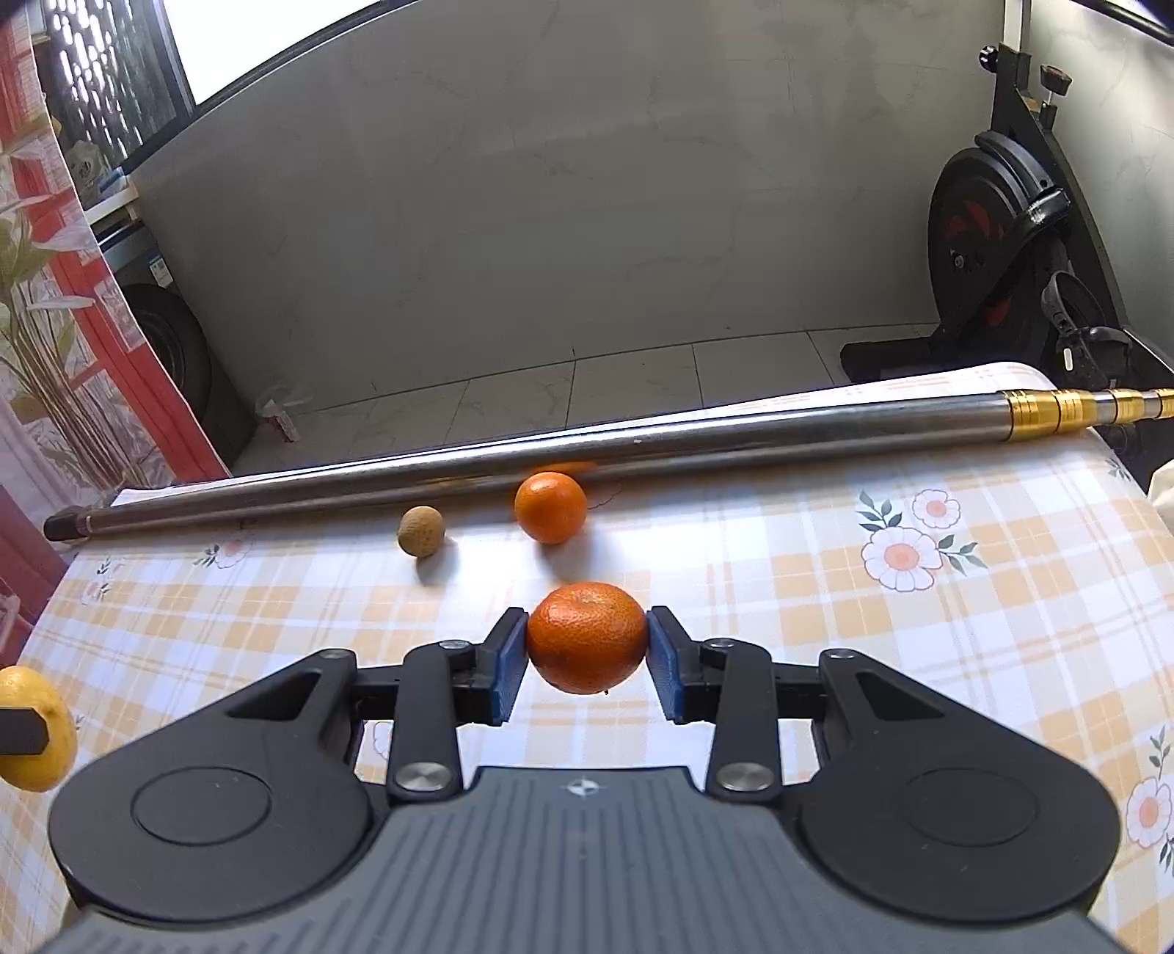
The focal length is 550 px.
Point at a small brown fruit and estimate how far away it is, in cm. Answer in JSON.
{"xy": [420, 530], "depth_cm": 28.8}
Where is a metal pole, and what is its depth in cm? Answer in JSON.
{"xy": [512, 461], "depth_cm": 30.8}
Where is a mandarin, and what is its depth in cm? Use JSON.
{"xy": [587, 638], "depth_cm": 12.9}
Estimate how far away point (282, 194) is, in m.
1.094
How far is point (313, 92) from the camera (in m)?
0.917
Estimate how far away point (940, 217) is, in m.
0.863
